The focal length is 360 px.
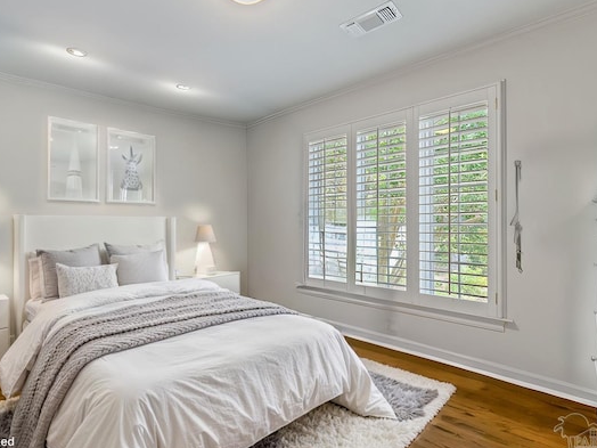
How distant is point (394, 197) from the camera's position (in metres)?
3.40

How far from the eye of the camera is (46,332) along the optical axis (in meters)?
2.15

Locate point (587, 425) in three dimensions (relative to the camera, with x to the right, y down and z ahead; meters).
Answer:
(1.66, 1.17, 2.21)

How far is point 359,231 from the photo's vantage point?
12.1 ft

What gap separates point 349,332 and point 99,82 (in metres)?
3.56

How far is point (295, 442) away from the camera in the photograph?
1.91 metres

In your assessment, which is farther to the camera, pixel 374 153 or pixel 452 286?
pixel 374 153

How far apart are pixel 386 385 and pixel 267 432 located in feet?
3.88

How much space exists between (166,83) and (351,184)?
211 cm

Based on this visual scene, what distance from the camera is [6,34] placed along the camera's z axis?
2496mm

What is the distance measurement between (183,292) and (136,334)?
103 centimetres

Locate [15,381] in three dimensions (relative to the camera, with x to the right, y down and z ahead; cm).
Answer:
(-174, 97, 211)

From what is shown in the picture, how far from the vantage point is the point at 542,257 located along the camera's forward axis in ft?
8.69

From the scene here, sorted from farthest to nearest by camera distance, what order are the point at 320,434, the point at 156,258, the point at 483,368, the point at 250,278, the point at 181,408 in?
the point at 250,278
the point at 156,258
the point at 483,368
the point at 320,434
the point at 181,408

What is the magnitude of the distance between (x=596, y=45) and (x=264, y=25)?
218cm

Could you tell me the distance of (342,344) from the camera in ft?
7.40

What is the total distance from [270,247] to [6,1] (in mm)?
3406

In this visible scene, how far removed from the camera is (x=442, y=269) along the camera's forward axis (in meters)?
3.08

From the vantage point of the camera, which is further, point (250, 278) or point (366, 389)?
point (250, 278)

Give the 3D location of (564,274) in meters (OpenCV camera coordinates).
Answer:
(1.79, 0.34, 2.56)

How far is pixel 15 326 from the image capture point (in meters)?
3.09

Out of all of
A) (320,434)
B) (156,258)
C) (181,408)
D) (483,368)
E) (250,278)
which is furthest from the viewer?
(250,278)

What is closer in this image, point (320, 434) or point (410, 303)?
point (320, 434)
